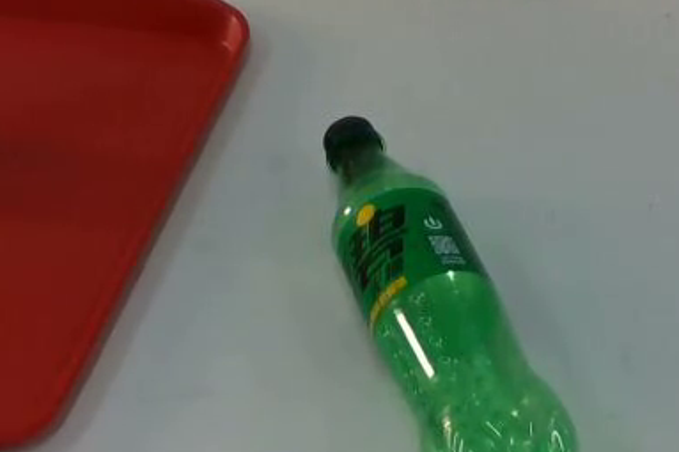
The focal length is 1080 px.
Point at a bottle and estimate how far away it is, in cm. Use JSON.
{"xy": [497, 431], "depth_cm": 43.8}
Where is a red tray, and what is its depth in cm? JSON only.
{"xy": [78, 75], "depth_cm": 66.4}
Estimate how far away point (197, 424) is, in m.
0.491
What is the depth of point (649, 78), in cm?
66.2
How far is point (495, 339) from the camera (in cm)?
46.3
